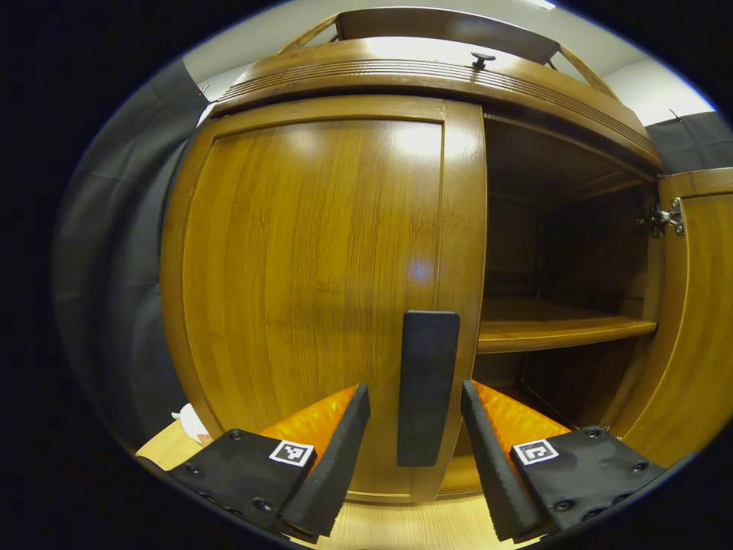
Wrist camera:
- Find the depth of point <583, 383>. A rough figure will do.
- 262 mm
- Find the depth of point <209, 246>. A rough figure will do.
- 172 mm
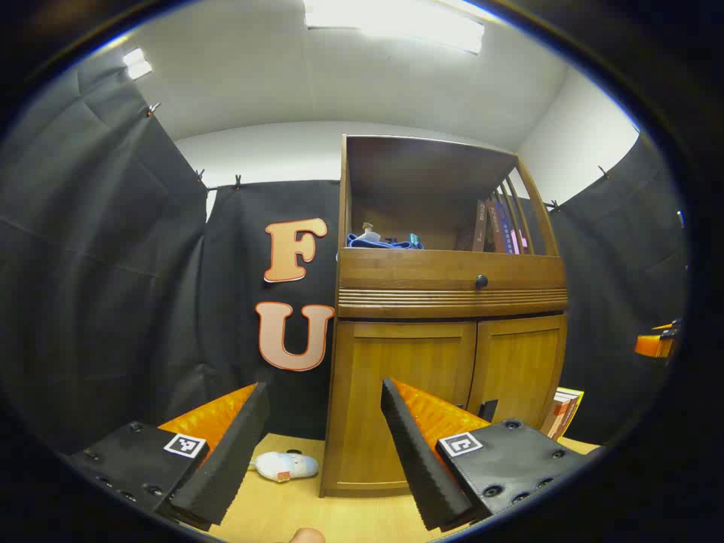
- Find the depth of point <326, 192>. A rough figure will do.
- 1129 mm
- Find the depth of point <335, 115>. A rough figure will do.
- 1892 mm
